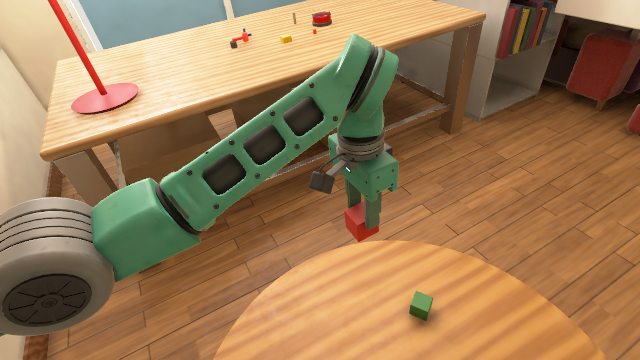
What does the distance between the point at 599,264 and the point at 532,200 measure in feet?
1.419

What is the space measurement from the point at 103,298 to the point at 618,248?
2.036 m

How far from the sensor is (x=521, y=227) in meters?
1.718

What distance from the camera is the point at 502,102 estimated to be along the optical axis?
2564 millimetres

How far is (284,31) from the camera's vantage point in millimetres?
2009

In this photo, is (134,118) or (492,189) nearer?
(134,118)

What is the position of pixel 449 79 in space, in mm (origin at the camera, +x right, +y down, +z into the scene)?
(836, -649, 2185)

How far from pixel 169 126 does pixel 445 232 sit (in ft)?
5.762

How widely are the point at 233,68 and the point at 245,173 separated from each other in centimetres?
142.8

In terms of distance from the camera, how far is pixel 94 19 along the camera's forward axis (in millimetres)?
2586

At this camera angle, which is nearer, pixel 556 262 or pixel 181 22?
pixel 556 262

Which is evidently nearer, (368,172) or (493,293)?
(368,172)

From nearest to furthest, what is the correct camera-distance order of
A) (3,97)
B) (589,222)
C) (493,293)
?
(493,293)
(589,222)
(3,97)

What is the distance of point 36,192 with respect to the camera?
6.605 feet

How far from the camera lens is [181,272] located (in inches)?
67.28

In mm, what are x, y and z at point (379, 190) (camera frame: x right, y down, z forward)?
(80, 14, 455)

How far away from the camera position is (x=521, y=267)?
154.8 centimetres

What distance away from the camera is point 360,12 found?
215.4 centimetres

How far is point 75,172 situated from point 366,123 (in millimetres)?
1346

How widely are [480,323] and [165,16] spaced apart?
310.1cm

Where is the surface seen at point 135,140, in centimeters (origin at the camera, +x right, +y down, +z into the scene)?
(-111.8, -23.9, 205.2)

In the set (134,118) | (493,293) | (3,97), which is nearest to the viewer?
(493,293)

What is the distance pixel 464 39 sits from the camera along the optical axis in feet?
6.457
